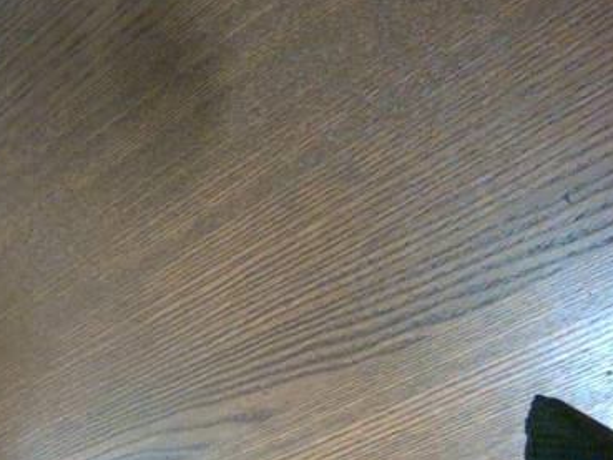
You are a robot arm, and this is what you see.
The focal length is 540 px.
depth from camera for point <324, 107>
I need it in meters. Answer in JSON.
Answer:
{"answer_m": 0.220}
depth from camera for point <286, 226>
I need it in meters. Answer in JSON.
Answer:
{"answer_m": 0.230}
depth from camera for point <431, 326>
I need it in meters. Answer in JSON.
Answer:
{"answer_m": 0.230}
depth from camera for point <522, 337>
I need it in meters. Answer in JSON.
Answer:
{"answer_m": 0.227}
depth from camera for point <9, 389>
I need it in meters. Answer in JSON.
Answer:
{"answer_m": 0.259}
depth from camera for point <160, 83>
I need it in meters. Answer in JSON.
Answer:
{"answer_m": 0.225}
